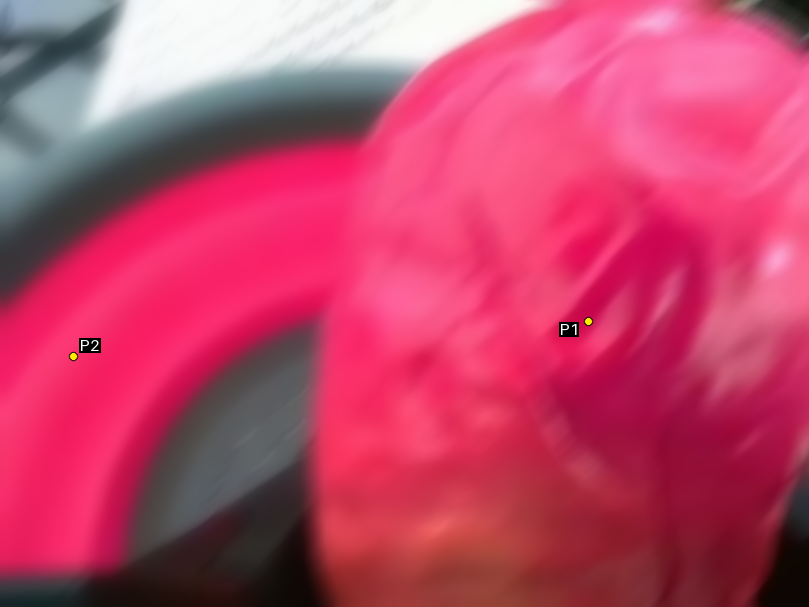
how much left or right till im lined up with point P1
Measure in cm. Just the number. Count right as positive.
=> +0.3
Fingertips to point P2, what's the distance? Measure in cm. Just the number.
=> 10.4
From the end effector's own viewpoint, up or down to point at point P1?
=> up
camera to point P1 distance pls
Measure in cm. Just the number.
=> 6.1
